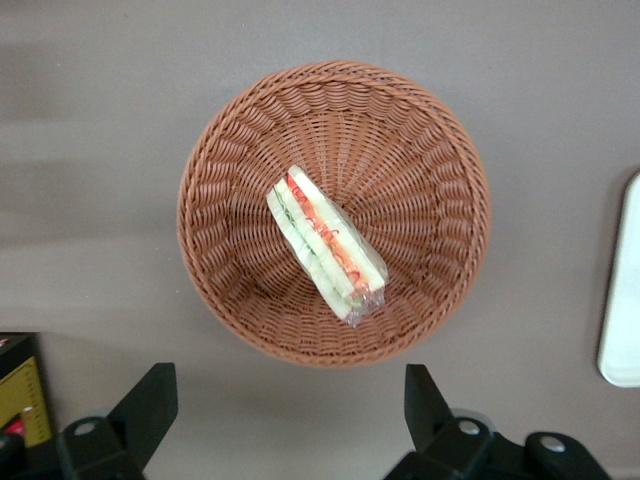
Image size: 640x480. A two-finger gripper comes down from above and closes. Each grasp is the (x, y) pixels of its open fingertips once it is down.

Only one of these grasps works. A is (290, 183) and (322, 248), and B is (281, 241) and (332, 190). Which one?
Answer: B

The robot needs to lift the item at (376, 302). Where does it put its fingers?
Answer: [[297, 279], [391, 253]]

